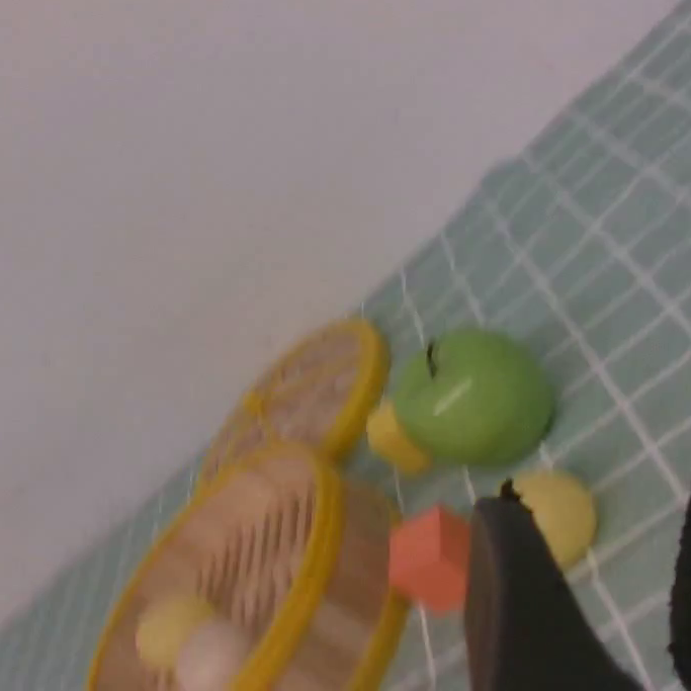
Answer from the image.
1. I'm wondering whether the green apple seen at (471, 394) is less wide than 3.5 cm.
nope
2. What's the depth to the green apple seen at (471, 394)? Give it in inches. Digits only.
19
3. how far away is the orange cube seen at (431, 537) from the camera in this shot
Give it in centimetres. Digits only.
46
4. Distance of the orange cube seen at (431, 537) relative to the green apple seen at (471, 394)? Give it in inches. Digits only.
3
